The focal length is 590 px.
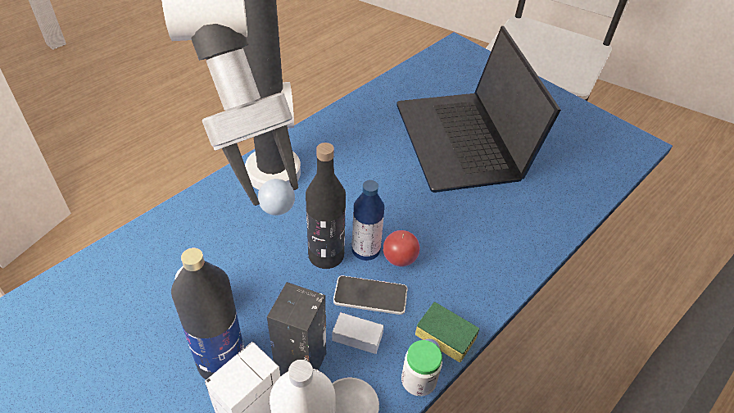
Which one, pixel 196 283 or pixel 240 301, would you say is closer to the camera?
pixel 196 283

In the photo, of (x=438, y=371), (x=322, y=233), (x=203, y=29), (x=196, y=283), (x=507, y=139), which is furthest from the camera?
(x=507, y=139)

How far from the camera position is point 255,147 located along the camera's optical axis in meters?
1.318

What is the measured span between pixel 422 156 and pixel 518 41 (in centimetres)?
119.4

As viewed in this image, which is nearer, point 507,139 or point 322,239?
point 322,239

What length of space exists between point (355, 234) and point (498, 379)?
96.9 cm

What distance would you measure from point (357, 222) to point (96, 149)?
1795 millimetres

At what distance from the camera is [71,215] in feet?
7.489

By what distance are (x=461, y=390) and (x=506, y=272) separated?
2.528ft

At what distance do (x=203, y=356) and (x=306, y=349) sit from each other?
0.583ft

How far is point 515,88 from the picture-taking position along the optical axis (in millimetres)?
1435

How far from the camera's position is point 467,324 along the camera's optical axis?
1113 mm

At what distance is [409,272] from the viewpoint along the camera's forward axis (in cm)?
123.4

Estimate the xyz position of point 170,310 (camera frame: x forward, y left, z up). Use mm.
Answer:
(1147, 379, -202)

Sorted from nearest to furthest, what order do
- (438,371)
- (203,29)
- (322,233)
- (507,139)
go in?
(203,29)
(438,371)
(322,233)
(507,139)

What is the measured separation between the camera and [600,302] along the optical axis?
2.123m

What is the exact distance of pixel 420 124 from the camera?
1536 millimetres

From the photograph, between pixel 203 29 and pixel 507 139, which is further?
pixel 507 139

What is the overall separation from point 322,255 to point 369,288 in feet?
0.379

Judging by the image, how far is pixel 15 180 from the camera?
2.004 metres

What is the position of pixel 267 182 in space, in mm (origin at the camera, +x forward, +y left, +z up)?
(901, 151, 37)

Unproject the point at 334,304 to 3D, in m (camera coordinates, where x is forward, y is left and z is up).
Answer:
(1.173, 0.064, -0.193)

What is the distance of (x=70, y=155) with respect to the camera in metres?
2.504
